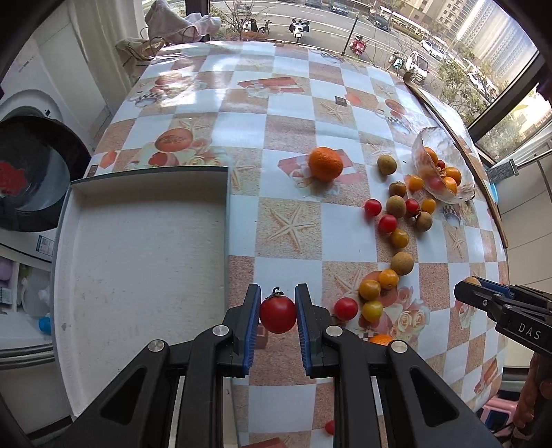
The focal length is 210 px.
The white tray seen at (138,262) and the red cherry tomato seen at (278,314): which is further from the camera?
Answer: The white tray is farther.
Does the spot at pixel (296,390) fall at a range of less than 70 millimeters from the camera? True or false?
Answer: False.
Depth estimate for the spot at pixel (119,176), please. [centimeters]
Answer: Somewhere near 17.5 centimeters.
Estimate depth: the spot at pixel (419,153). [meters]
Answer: Somewhere near 0.231 meters.
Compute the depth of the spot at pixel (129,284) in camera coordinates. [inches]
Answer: Roughly 6.7 inches.
